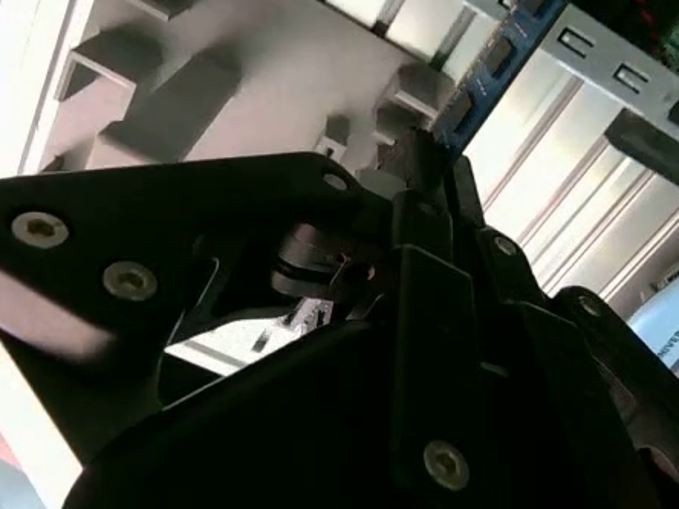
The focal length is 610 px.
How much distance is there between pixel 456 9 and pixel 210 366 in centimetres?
33.0

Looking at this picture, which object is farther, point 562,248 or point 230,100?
point 562,248

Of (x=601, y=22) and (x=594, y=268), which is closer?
(x=601, y=22)

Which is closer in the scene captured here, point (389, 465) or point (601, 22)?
point (389, 465)

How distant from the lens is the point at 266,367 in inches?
3.11

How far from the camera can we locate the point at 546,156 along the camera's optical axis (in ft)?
1.242

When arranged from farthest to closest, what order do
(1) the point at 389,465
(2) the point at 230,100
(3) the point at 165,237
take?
1. (2) the point at 230,100
2. (3) the point at 165,237
3. (1) the point at 389,465

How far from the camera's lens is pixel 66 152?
398 millimetres

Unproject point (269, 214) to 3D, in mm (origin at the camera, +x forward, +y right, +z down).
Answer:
(104, -12, -7)

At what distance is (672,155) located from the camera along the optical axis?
22.4 cm

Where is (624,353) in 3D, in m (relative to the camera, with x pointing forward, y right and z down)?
(0.112, 0.054, 0.019)

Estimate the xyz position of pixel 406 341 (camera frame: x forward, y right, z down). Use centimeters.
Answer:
(8.2, 0.9, 1.2)

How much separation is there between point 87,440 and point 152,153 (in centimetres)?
18.9

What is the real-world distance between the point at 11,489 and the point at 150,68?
1.801 meters

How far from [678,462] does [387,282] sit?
0.057m

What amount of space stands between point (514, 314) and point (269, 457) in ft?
0.173

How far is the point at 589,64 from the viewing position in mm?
179

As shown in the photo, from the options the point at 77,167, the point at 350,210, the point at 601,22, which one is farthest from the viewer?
the point at 77,167

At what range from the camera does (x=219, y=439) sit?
0.067 m

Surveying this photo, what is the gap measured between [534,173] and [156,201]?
335 millimetres

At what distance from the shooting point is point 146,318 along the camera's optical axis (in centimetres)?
7.5

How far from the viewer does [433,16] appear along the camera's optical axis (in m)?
0.337

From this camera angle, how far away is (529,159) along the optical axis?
38.1cm
